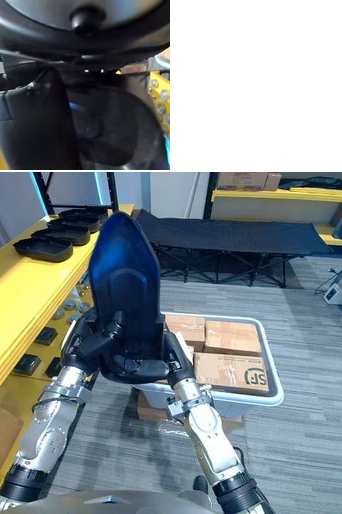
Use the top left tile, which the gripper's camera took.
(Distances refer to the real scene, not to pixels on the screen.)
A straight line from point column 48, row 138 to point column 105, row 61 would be 5.7 centimeters long.
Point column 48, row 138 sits 5.9 centimeters from the camera.
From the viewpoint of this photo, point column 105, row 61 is 6.8 centimeters away.
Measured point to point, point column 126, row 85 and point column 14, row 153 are 9.5 centimeters apart.
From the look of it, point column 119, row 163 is 10.2 centimeters from the camera.
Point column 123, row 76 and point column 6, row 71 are 9.9 centimeters apart.
